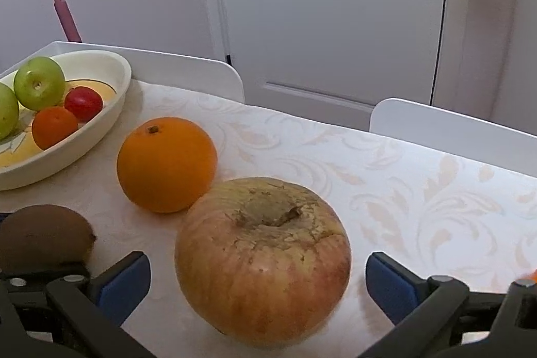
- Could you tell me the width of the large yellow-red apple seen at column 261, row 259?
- Around 2.3 in
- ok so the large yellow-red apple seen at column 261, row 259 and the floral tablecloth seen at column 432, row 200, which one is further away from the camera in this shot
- The floral tablecloth
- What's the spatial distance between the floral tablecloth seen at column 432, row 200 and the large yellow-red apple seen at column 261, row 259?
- Around 5.9 in
